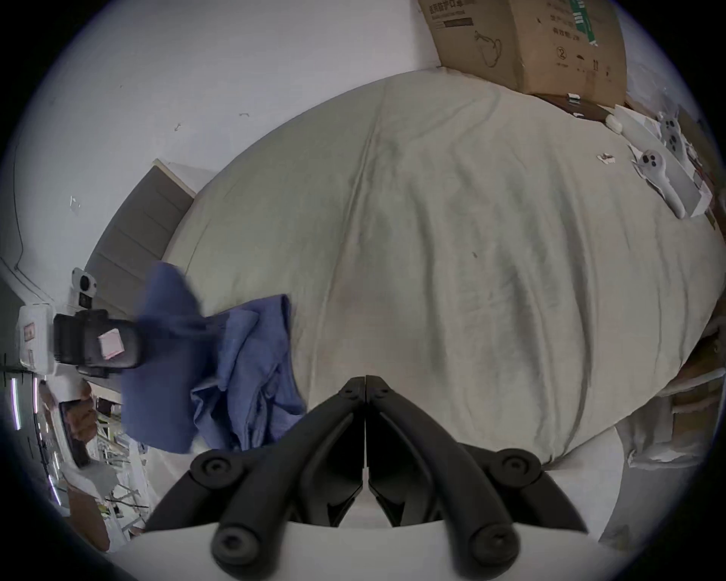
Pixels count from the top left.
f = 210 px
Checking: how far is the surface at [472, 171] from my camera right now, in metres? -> around 0.208 metres
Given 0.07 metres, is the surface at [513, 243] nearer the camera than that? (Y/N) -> N
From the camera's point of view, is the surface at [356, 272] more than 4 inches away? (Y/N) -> Y
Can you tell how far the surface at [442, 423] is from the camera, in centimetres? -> around 12.1 centimetres
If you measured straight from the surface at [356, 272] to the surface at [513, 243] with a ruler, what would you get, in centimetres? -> around 14.8 centimetres
